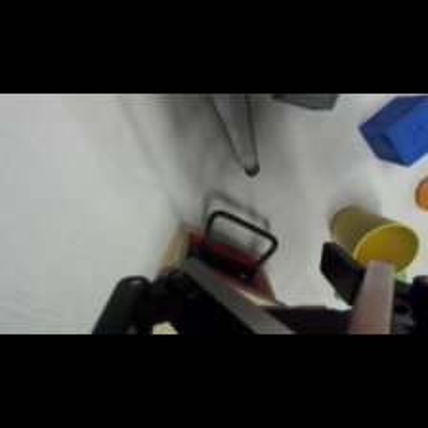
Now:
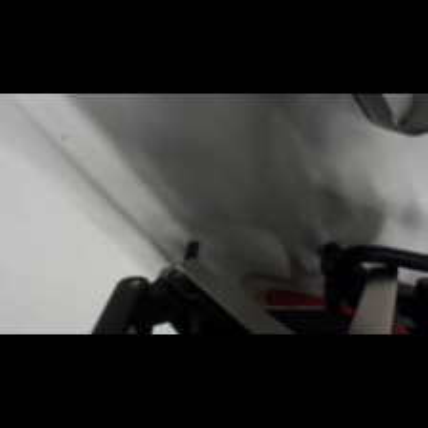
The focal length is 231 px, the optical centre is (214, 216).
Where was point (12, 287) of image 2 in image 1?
[55, 200]
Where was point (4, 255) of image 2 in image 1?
[61, 181]
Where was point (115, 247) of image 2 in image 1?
[123, 192]
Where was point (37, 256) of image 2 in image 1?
[79, 186]
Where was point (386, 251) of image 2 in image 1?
[232, 213]
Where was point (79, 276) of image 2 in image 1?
[97, 202]
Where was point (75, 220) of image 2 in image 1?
[108, 173]
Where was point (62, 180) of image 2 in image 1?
[110, 154]
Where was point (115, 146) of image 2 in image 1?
[140, 147]
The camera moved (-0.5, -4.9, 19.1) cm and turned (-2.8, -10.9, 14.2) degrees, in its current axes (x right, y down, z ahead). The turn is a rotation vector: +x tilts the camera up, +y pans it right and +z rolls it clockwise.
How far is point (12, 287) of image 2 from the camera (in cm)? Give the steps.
In image 1: (55, 200)
Lens distortion: small
With the camera's turn undone = (55, 200) rotated by (2.8, 10.9, -14.2) degrees = (112, 221)
Parallax in x = 112 - 12 = 100 px
Pixels from centre = 112 - 214 = -102 px
Depth = (focal length * move right - pixels from centre * move ahead) / parallax = (231 * (-0.5) - (-102) * 19.1) / 100 = (-115.5 - (-1948.2)) / 100 = 1832.7 / 100 = 18.3 cm
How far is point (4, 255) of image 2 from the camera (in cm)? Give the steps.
In image 1: (61, 181)
Lens distortion: small
With the camera's turn undone = (61, 181) rotated by (2.8, 10.9, -14.2) degrees = (112, 204)
Parallax in x = 112 - 4 = 108 px
Pixels from centre = 112 - 214 = -102 px
Depth = (focal length * move right - pixels from centre * move ahead) / parallax = (231 * (-0.5) - (-102) * 19.1) / 108 = (-115.5 - (-1948.2)) / 108 = 1832.7 / 108 = 17.0 cm
